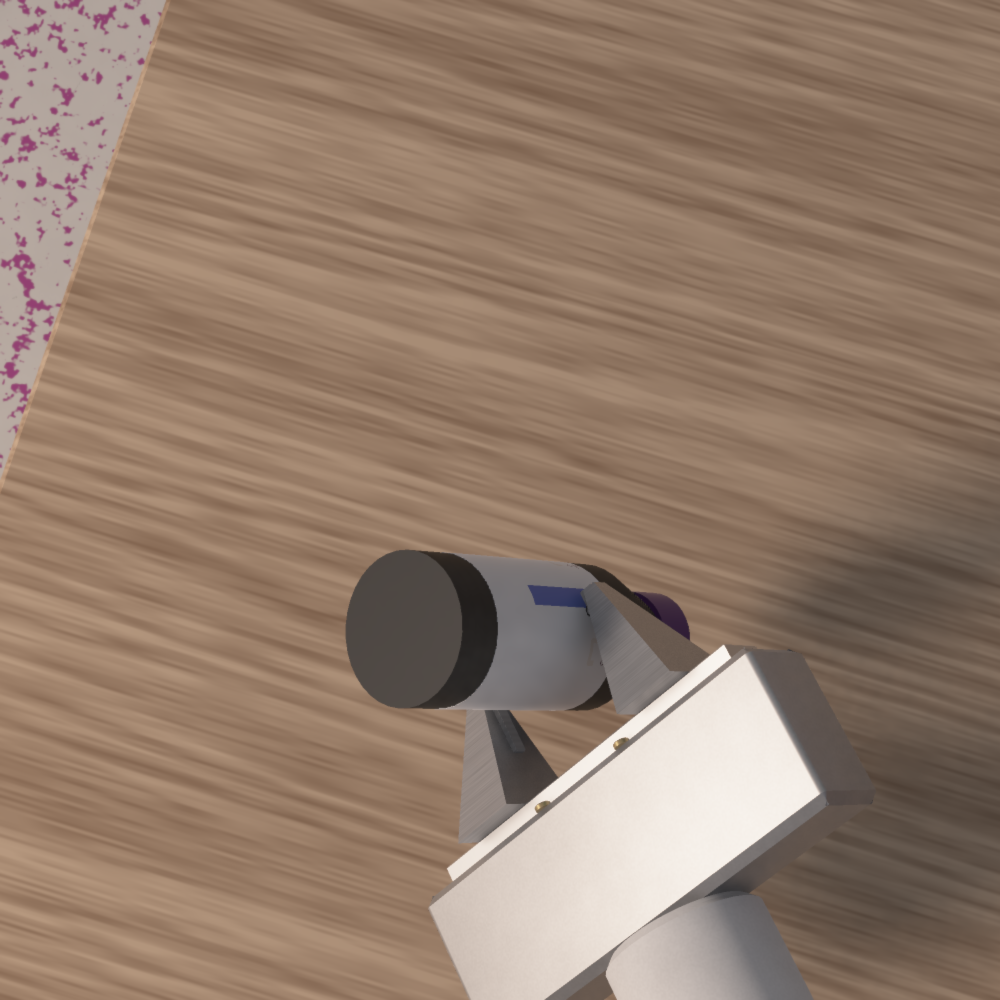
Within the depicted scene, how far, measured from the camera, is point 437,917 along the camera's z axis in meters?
0.77

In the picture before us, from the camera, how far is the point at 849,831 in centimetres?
83.9

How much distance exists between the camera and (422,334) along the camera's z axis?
86.7 centimetres

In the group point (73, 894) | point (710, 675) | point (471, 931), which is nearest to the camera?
point (710, 675)

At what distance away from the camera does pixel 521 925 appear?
744 mm

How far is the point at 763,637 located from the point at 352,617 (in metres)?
0.17

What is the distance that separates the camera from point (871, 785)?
2.296ft

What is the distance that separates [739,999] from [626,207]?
0.978 ft

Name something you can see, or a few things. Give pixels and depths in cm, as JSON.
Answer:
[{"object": "bottle", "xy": [483, 632], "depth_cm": 71.5}]

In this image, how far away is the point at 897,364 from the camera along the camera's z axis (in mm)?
867

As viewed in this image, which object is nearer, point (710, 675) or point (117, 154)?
point (710, 675)

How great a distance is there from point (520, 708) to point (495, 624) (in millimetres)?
43

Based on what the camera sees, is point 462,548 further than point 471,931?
Yes

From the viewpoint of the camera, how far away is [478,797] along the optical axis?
29.85 inches

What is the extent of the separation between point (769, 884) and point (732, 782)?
14.5 centimetres

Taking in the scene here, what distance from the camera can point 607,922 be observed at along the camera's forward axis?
0.72 metres

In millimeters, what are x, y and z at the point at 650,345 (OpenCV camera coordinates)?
(50, -52, 867)

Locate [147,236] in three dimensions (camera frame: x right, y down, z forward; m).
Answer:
(-0.119, -0.089, 0.872)
